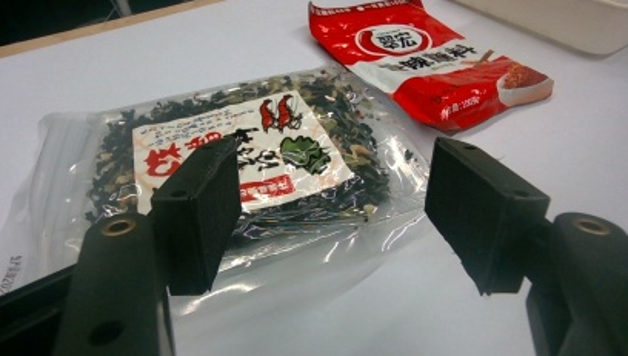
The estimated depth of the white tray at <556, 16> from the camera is 13.2 inches.
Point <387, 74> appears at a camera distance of 11.2 inches.
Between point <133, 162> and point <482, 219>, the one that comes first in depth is point <482, 219>.
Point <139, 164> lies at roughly 8.0 inches from the camera.
